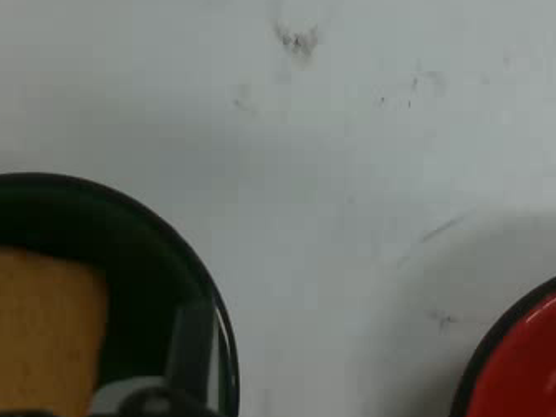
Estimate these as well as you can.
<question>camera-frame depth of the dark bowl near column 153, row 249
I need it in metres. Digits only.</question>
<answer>0.348</answer>
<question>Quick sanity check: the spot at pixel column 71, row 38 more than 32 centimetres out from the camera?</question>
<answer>yes</answer>
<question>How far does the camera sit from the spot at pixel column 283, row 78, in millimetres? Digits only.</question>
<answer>418</answer>
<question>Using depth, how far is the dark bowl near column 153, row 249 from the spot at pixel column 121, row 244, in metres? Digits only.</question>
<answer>0.012</answer>
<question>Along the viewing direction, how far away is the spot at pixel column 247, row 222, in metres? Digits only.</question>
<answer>0.401</answer>
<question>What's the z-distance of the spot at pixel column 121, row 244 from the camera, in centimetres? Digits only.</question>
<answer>35.1</answer>
